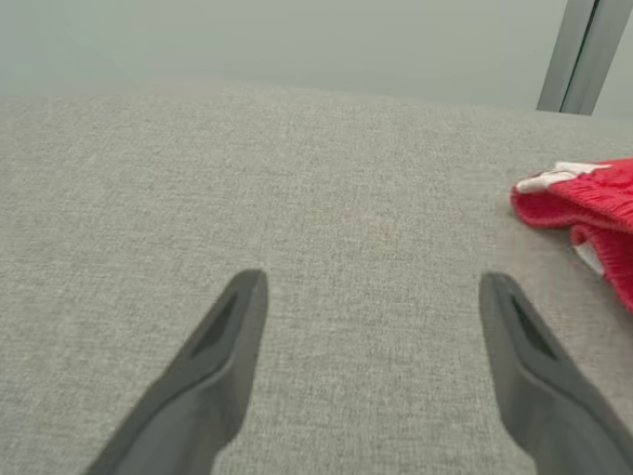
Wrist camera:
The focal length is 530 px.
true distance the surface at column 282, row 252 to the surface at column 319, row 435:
90 mm.
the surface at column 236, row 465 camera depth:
161 mm.
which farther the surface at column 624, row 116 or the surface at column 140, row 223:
The surface at column 624, row 116.
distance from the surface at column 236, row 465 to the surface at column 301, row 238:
109 mm.
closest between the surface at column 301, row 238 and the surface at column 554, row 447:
The surface at column 554, row 447.
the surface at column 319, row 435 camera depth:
167 mm.
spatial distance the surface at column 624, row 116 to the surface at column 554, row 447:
730 mm.
